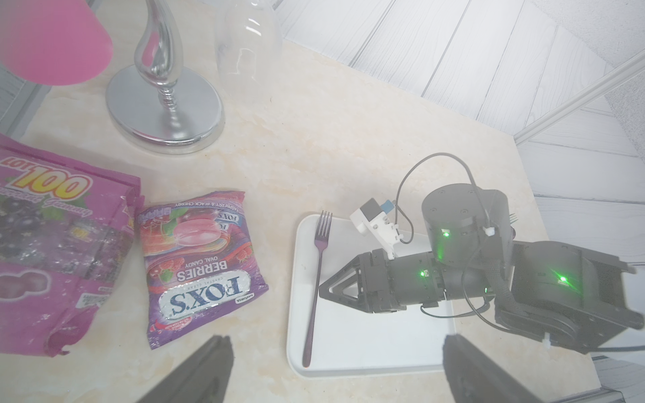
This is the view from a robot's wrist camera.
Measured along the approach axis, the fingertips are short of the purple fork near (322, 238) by 24.1 centimetres.
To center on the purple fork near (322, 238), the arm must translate left.
